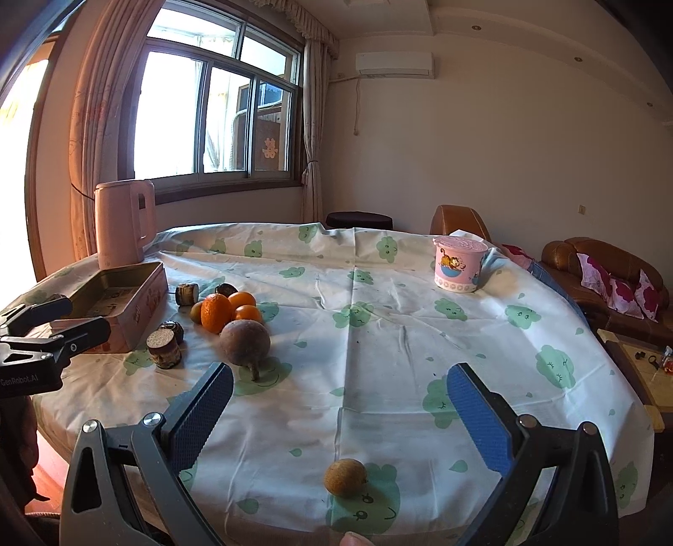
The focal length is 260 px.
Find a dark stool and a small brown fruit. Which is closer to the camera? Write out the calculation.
Dark stool: pixel (351, 219), depth ~ 214.0 cm
Small brown fruit: pixel (344, 478), depth ~ 12.0 cm
Depths: 12.0 < 214.0
Closer: small brown fruit
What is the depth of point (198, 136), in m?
1.276
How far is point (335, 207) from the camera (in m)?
2.685
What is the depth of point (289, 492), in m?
0.124
